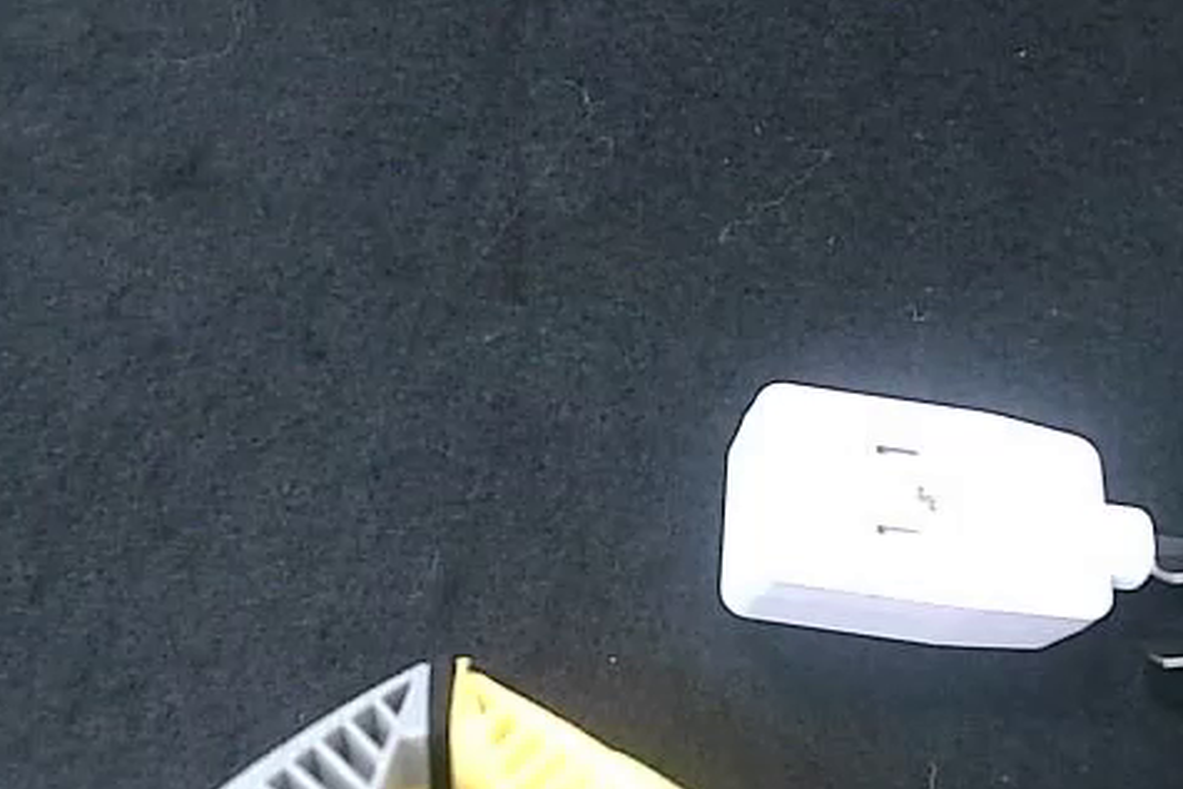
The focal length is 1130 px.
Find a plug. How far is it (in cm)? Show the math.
Position in the image: (882, 516)
Endpoints: (725, 494), (1154, 556)
Span in the image = √((1154 − 725)² + (556 − 494)²) = 433 px
Physical span ≈ 5.8 cm
Distance from the camera = focal length × physical span ÷ span in the image = 1130 × 5.8 ÷ 433 = 15.1 cm
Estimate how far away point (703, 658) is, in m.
0.165
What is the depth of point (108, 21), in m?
0.220
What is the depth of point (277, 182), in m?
0.203
